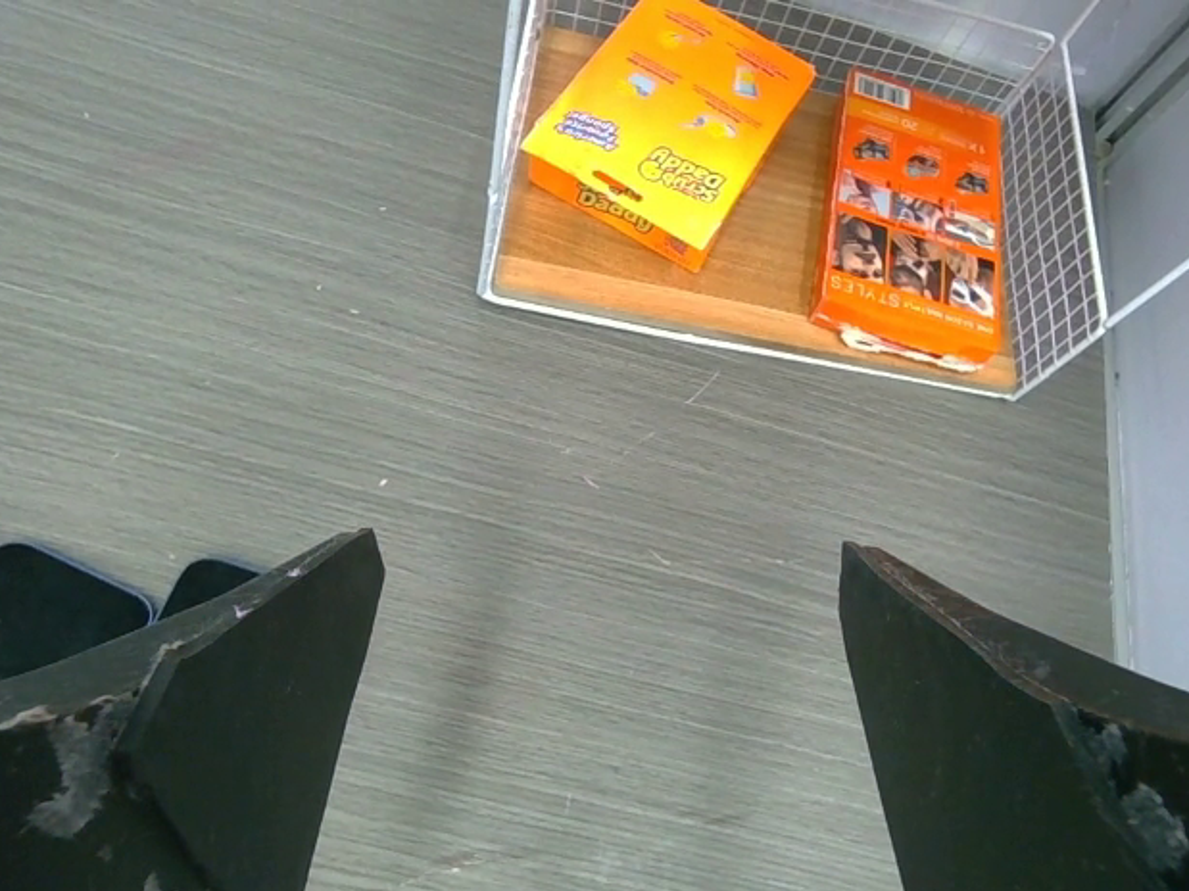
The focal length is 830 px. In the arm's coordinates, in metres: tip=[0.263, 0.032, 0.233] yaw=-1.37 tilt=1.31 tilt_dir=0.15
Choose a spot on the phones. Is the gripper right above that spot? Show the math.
Phones: at (4, 625)
Going straight down, the gripper lands at: (515, 720)
Offset right in the image ~ -0.201 m
Offset up in the image ~ 0.028 m
Image right, in the arm's axes = (cos(yaw), sin(yaw)) = (cos(-1.37), sin(-1.37)) = (0.199, -0.980)
Image up, in the arm's axes = (-sin(yaw), cos(yaw)) = (0.980, 0.199)
Move = offset right * image right + offset up * image up = -0.201 * (0.199, -0.980) + 0.028 * (0.980, 0.199) = (-0.013, 0.203) m
Target = tip + move = (0.263, 0.032) + (-0.013, 0.203) = (0.250, 0.235) m
Length of the move = sqrt((-0.013)**2 + 0.203**2) = 0.203 m
Lined up (within 0.02 m)? 0.203 >= 0.02, so no
